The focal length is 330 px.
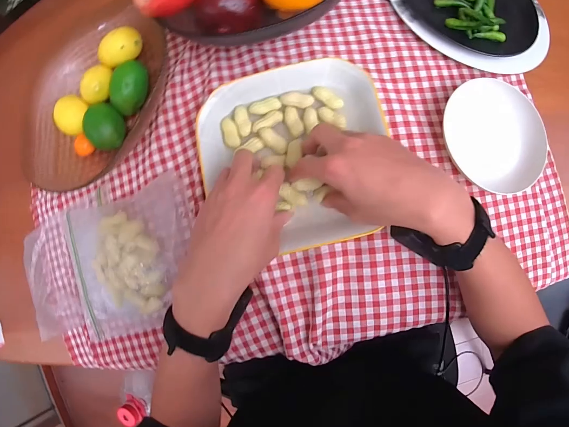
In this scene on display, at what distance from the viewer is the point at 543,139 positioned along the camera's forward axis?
1.004 ft

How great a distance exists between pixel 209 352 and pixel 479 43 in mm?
472

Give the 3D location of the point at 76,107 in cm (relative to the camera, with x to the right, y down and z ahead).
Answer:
(-28.7, -14.4, 37.1)

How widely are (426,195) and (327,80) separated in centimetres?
18.8

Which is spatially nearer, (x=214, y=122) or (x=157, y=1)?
(x=157, y=1)

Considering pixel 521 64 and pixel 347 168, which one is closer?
pixel 347 168

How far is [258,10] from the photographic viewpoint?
0.923ft

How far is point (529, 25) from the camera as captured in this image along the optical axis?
12.29 inches

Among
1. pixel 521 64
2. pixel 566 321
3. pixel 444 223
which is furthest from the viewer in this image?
pixel 566 321

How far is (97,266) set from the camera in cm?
38.0

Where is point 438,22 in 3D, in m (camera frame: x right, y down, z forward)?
(0.188, -0.251, 0.343)

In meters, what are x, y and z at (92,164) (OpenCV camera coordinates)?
(-0.272, -0.070, 0.407)

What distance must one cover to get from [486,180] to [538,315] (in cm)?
16.4

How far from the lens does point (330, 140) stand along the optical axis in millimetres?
291

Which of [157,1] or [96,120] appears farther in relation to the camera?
[96,120]

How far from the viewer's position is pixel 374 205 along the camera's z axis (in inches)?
10.11

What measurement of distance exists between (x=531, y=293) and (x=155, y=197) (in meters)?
0.444

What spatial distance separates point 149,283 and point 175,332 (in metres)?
0.125

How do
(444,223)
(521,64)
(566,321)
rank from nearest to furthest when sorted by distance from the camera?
1. (444,223)
2. (521,64)
3. (566,321)

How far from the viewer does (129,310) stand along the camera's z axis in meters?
0.387

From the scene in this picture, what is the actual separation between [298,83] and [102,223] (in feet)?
0.958

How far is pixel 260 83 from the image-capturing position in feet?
1.172

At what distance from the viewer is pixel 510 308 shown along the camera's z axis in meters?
0.264
